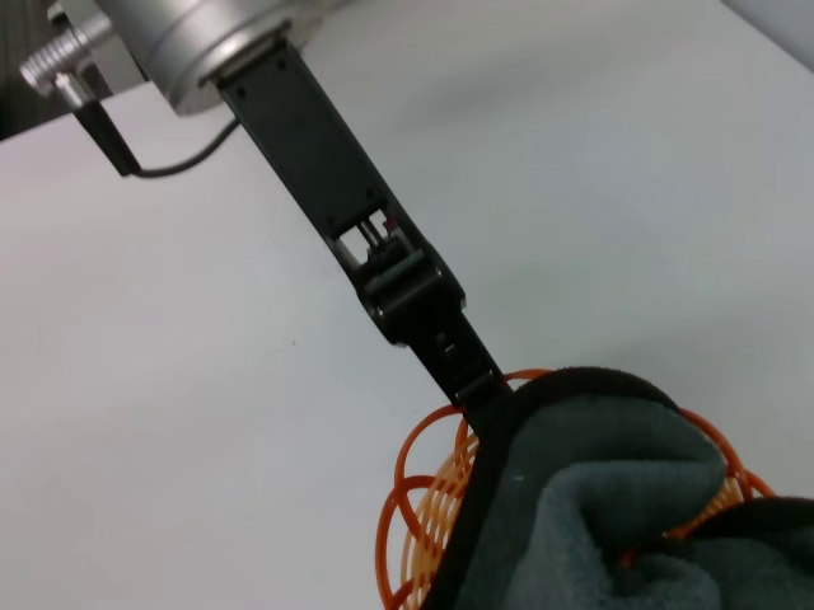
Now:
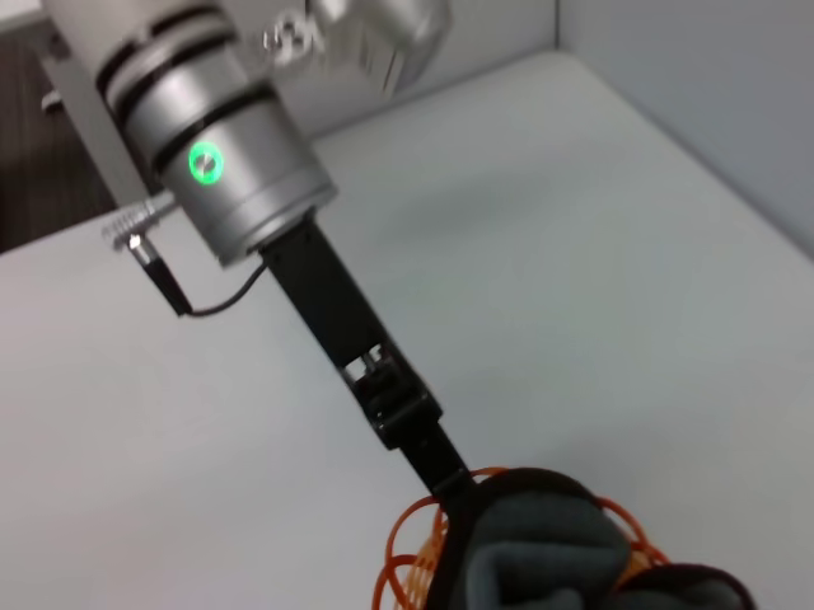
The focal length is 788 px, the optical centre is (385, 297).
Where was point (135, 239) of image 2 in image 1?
[63, 78]
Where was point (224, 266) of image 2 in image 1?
[177, 109]
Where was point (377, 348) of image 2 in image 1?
[380, 218]
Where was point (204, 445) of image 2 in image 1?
[201, 358]
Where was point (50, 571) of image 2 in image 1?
[36, 492]
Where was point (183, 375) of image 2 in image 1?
[179, 283]
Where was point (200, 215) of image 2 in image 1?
[138, 36]
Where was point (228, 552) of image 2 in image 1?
[227, 472]
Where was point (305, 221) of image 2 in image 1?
[278, 44]
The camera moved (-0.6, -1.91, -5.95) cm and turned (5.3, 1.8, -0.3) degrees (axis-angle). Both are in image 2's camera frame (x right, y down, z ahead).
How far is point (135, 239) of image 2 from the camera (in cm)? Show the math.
In image 1: (63, 78)
Lens distortion: small
Without the rotation = (63, 78) rotated by (-5.3, -1.8, 0.3) degrees = (42, 151)
Shift in x = 42 - 135 = -93 px
Pixels from centre = 42 - 385 = -343 px
Depth = (focal length * move right - pixels from centre * move ahead) / shift = (788 * (-0.6) - (-343) * (-5.95)) / (-93) = (-472.8 - 2040.85) / (-93) = -2513.65 / (-93) = 27.0 cm
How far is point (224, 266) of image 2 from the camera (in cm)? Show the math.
In image 1: (177, 109)
Lens distortion: small
Without the rotation = (177, 109) rotated by (-5.3, -1.8, 0.3) degrees = (155, 182)
Shift in y = 182 - 266 = -84 px
Pixels from centre = 182 - 297 = -115 px
Depth = (focal length * move down - pixels from centre * move ahead) / shift = (788 * (-1.91) - (-115) * (-5.95)) / (-84) = (-1505.08 - 684.25) / (-84) = -2189.33 / (-84) = 26.1 cm
